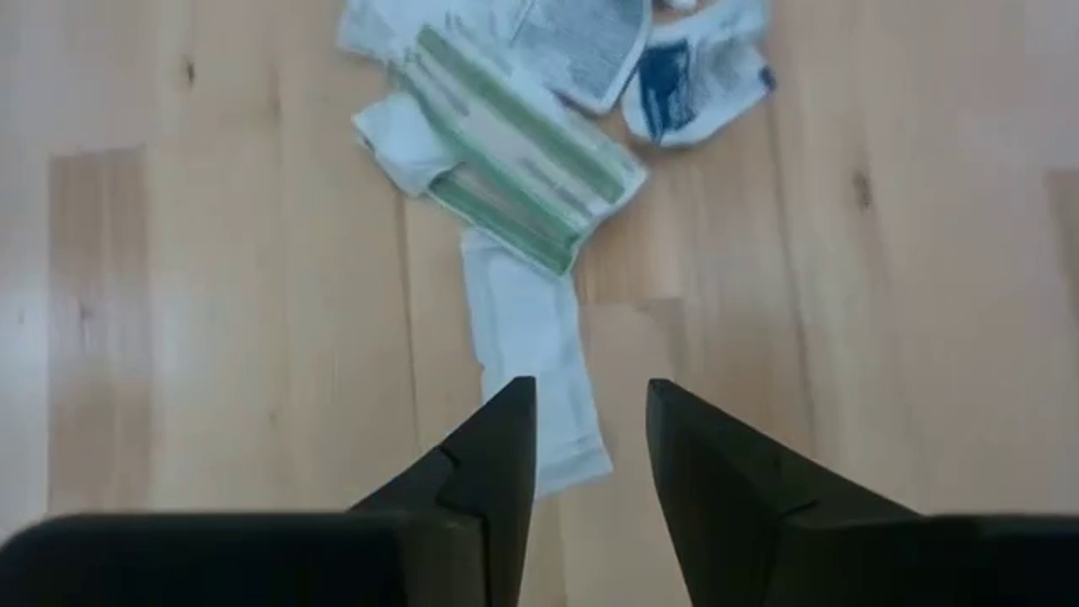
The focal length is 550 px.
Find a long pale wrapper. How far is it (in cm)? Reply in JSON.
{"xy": [536, 344], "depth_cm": 17.2}
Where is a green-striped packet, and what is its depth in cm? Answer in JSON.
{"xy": [508, 161], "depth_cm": 17.1}
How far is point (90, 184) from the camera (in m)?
0.198
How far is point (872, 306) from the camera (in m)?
0.163
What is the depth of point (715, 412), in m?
0.088
